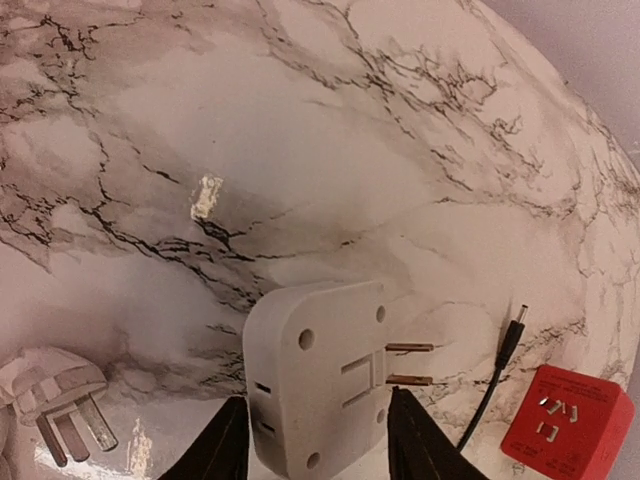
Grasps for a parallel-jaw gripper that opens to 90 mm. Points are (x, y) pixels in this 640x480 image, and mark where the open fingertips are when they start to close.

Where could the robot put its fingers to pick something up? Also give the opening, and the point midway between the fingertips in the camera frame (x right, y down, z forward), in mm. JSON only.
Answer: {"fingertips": [[482, 330], [527, 337]], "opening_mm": 42, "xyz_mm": [102, 51, 156]}

